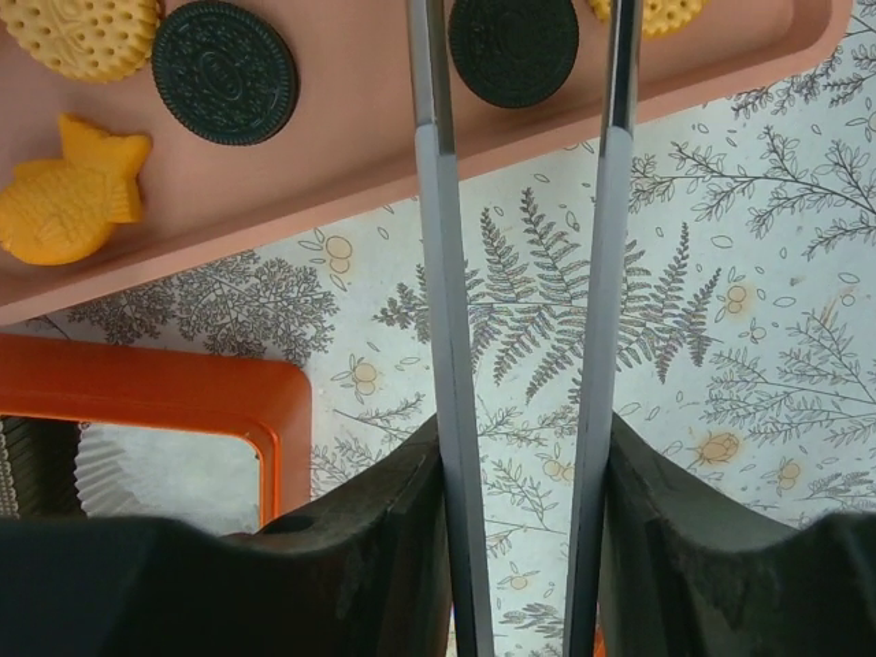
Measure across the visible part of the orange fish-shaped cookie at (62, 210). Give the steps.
Actual size ≈ 6.0 cm
Edges: (20, 259), (128, 135)
Size in pixels = √((128 - 20)² + (259 - 135)²) = 164 px
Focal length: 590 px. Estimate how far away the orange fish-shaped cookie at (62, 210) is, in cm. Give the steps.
Distance from the camera = focal length · actual size / size in pixels = 590 · 6.0 / 164 = 21.6 cm
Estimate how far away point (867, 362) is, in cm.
29.6
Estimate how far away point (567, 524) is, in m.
0.325
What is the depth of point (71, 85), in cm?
20.8
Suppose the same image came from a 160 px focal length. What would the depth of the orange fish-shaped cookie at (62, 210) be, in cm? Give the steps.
Distance from the camera = focal length · actual size / size in pixels = 160 · 6.0 / 164 = 5.9 cm
